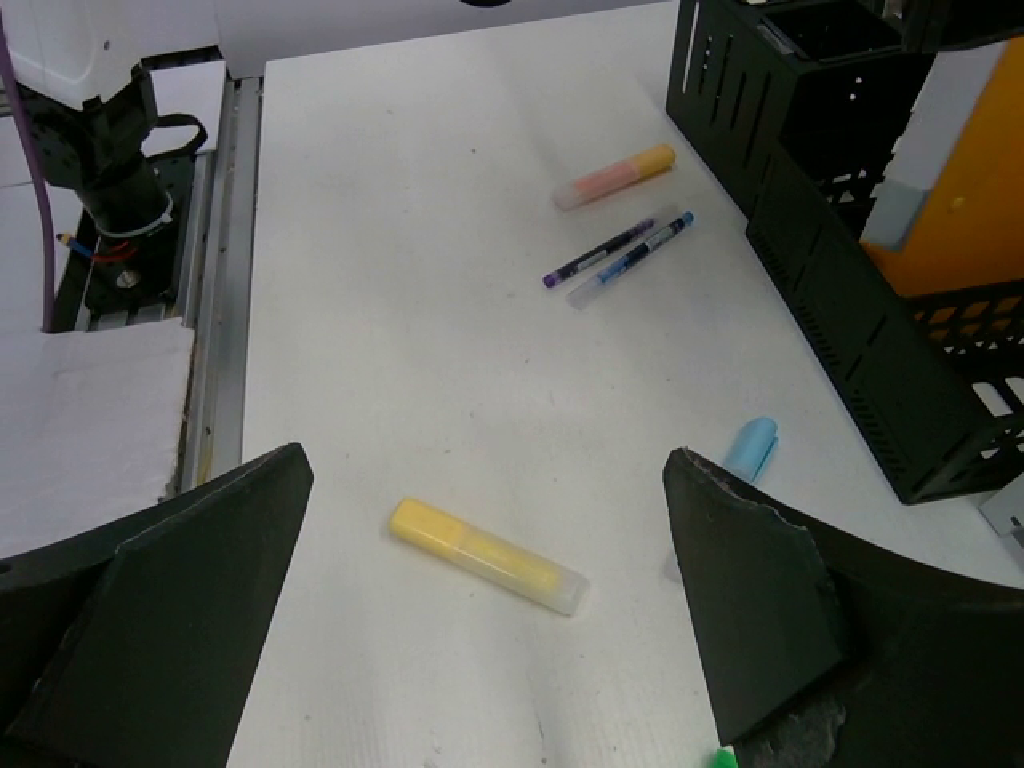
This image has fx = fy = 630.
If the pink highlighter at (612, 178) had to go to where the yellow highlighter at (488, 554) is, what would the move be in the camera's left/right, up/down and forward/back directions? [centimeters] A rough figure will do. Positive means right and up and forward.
-10, -28, -20
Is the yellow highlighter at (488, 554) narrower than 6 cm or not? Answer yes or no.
yes
